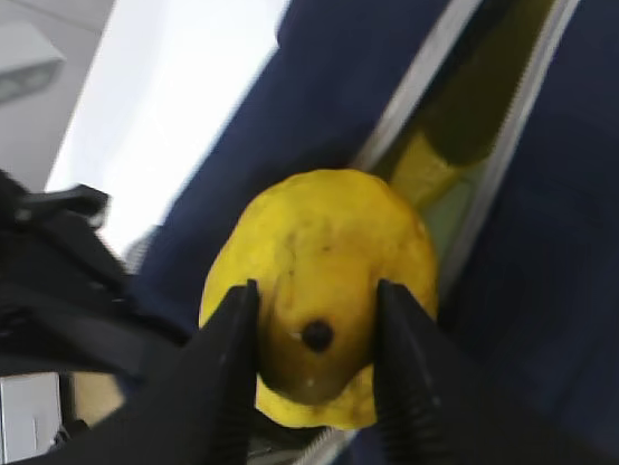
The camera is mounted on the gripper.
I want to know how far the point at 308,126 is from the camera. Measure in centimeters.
18.7
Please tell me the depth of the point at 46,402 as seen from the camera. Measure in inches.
63.3
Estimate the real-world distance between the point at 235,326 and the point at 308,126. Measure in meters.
0.105
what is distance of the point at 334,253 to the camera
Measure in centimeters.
11.1
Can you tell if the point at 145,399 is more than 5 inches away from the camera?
no
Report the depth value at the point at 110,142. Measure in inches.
23.8
